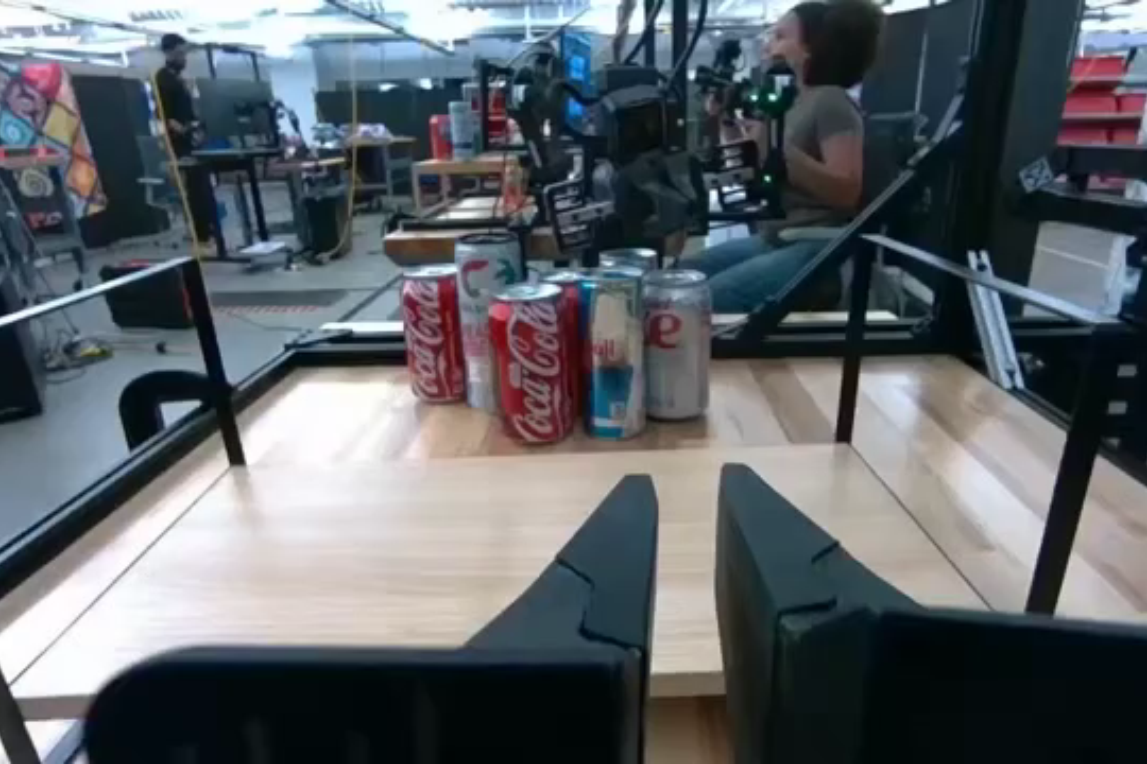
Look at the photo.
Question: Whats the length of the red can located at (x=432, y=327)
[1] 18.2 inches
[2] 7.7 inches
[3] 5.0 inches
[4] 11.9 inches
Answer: [3] 5.0 inches

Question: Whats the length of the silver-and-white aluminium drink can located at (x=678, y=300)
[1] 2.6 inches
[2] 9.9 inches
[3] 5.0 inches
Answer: [3] 5.0 inches

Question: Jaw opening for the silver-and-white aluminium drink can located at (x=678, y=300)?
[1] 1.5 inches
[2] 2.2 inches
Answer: [2] 2.2 inches

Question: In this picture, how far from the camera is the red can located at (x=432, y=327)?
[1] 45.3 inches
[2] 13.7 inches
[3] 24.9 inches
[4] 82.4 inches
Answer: [3] 24.9 inches

